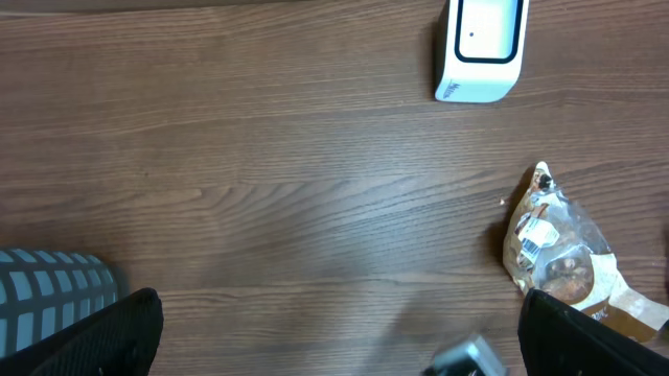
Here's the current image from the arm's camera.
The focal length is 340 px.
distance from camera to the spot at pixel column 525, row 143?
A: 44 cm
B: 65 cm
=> A
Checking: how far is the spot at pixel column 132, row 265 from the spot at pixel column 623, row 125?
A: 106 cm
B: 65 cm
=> B
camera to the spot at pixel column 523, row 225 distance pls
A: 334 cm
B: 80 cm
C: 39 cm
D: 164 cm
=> C
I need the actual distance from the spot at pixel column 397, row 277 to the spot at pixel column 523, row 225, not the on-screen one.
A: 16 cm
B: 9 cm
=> A
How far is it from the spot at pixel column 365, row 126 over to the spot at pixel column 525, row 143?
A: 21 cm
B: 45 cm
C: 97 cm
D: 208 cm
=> A
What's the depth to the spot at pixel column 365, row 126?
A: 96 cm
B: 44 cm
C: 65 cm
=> B
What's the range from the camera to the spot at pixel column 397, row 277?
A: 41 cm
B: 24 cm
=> A
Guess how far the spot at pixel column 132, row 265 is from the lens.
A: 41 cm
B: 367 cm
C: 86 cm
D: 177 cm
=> A
